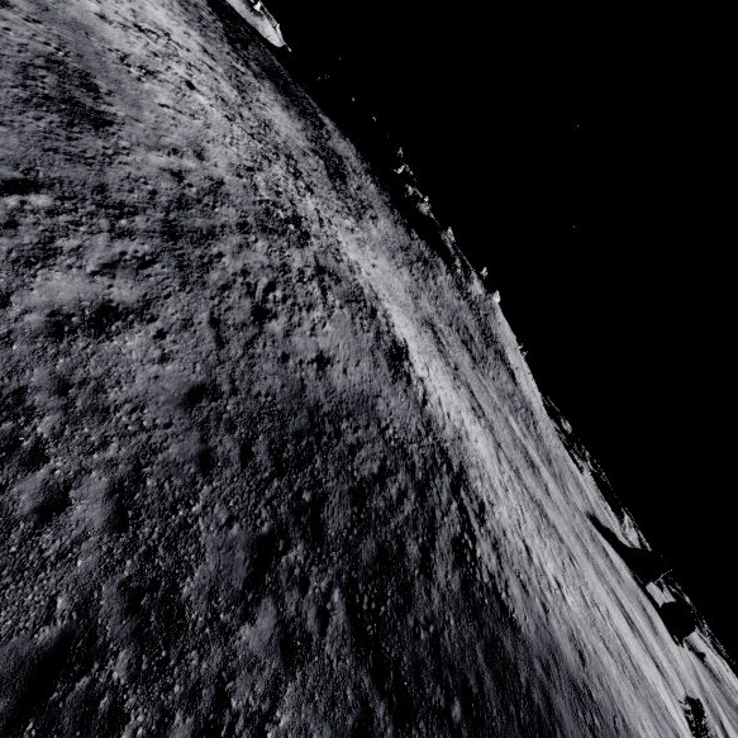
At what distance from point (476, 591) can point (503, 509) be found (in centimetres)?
889

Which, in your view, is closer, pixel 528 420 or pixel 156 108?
pixel 156 108

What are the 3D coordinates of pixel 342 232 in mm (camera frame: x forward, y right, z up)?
(36360, -2397, 12186)

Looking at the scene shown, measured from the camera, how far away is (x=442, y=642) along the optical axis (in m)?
11.3

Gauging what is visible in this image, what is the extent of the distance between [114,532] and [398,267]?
50.0 meters

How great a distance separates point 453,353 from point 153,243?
41563 millimetres

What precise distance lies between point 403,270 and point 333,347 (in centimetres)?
4068

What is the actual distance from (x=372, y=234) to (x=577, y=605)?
144ft

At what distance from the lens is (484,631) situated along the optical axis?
13091mm

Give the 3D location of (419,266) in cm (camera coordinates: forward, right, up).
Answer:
(6591, 814, 1649)

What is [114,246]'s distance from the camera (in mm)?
10626

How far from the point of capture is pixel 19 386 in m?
7.02

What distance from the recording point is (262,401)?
460 inches

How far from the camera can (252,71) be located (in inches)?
2013

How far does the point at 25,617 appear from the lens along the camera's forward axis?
543 cm

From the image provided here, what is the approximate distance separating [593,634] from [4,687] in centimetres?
2547

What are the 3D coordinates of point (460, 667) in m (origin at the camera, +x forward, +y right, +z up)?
(11.17, 2.52, -8.30)

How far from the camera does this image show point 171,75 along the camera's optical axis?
2049 cm

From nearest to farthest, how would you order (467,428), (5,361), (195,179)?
(5,361) → (195,179) → (467,428)

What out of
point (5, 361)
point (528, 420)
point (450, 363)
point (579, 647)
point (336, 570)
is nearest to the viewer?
point (5, 361)

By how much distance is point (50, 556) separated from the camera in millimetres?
6007

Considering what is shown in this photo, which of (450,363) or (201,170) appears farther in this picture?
(450,363)
